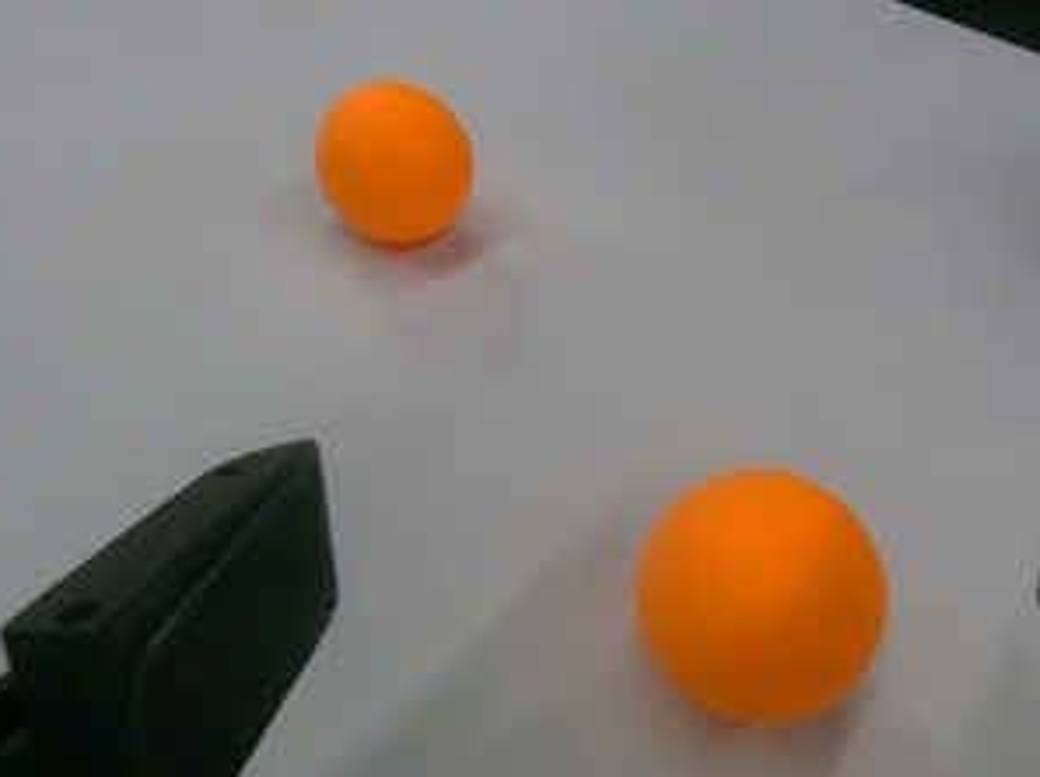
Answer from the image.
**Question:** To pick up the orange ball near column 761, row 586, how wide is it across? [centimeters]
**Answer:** 4 cm, roughly.

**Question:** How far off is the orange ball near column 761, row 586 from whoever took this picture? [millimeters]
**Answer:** Maybe 108 mm.

